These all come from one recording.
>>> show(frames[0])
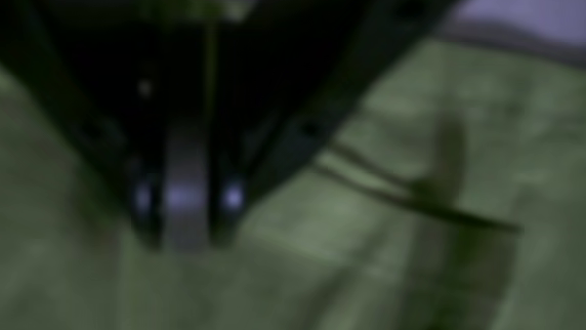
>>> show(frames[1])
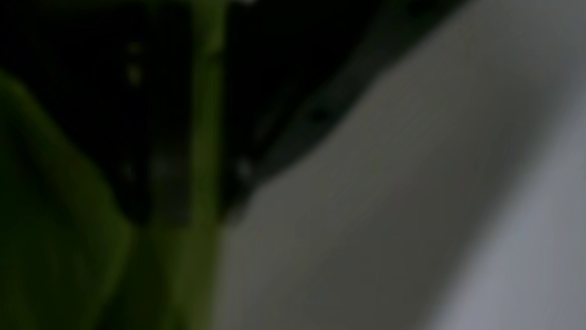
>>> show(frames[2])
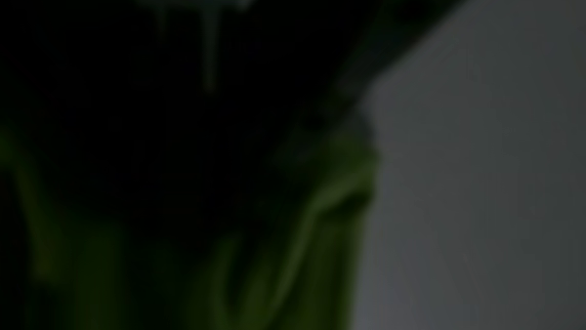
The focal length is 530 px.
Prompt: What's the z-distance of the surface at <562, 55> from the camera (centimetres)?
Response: 11.5

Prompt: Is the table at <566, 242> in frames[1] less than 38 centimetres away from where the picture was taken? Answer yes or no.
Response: Yes

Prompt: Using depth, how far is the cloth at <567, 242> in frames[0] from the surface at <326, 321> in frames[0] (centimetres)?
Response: 7.1

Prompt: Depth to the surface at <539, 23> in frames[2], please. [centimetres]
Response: 11.4

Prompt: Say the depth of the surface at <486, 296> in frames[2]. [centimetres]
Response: 11.9

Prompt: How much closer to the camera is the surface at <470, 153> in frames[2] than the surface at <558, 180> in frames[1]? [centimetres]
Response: 4.4

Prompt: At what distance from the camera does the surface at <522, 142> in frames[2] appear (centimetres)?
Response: 11.6

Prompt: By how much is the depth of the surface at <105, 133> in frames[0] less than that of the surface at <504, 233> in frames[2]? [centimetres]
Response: 3.8

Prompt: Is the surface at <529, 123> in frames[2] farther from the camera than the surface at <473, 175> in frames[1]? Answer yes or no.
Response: No

